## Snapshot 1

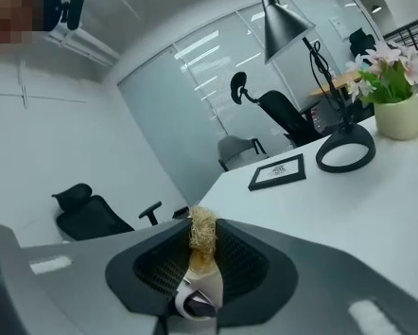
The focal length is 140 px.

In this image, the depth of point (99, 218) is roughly 0.93 m.
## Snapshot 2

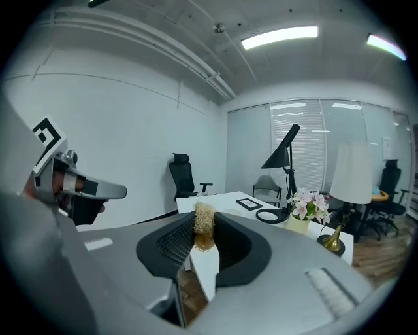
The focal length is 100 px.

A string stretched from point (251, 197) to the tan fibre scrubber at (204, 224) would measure 0.77 m.
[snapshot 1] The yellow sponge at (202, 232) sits 0.10 m from the camera.
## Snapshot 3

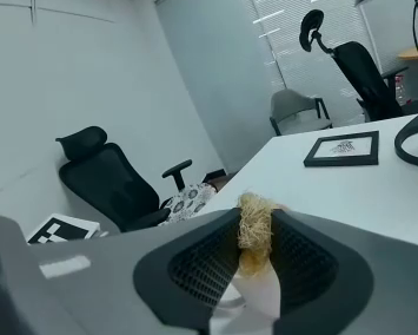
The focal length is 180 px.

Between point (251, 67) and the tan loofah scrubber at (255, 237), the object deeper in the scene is point (251, 67).
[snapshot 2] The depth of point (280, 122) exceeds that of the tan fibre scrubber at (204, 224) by 1.56 m.
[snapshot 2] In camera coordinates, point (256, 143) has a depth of 2.02 m.
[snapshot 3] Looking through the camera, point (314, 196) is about 0.26 m away.
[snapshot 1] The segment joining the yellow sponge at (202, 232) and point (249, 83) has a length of 2.01 m.
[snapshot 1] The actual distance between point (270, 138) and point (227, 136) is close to 0.59 m.
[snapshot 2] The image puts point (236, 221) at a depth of 0.08 m.
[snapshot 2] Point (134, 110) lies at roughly 1.11 m from the camera.
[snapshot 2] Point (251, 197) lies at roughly 0.74 m from the camera.
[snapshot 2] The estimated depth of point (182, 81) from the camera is 1.63 m.
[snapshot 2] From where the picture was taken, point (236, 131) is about 2.33 m away.
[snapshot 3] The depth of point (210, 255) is 0.08 m.
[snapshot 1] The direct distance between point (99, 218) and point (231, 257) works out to 1.25 m.
